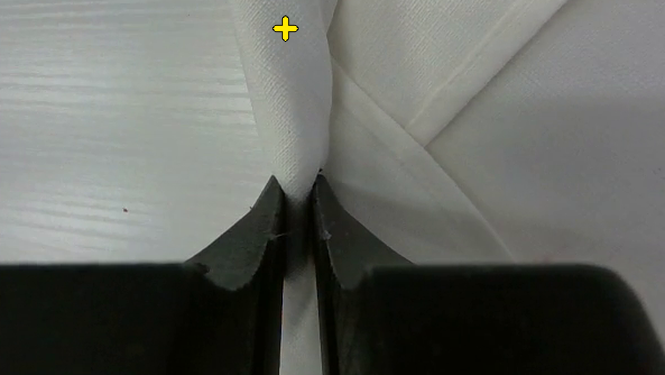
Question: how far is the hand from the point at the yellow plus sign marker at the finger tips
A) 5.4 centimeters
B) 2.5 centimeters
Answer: A

